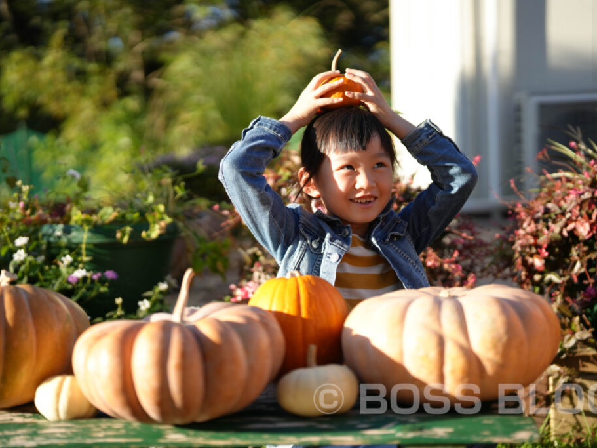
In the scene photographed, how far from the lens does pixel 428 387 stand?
4.42 feet

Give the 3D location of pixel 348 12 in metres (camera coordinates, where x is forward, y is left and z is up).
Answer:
(15.48, -1.13, 4.73)

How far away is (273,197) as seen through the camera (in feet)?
6.74

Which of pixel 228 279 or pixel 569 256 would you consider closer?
pixel 569 256

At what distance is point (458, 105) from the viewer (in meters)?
5.28

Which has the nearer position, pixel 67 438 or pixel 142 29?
pixel 67 438

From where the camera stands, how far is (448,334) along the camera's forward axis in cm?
134

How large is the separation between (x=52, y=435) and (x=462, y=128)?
14.8 feet

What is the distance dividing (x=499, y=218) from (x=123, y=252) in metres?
2.84

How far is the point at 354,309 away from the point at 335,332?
7 cm

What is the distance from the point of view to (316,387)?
4.41 ft

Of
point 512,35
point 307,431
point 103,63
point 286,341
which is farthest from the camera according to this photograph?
point 103,63

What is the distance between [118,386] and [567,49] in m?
4.76

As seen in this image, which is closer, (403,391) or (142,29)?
(403,391)

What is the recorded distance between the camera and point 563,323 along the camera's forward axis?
2.89 metres

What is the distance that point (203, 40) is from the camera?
42.8ft

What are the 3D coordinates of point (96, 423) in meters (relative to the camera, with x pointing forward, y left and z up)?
(1.37, 0.40, -0.39)

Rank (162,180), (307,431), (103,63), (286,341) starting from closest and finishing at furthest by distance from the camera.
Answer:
(307,431) < (286,341) < (162,180) < (103,63)

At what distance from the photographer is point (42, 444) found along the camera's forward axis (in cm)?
126

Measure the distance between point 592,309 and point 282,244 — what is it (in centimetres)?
153

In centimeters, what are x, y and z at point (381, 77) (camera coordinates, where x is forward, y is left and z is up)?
(1448, -175, 308)

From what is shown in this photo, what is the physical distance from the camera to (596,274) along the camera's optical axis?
2.85 meters

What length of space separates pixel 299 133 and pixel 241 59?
3.15 m
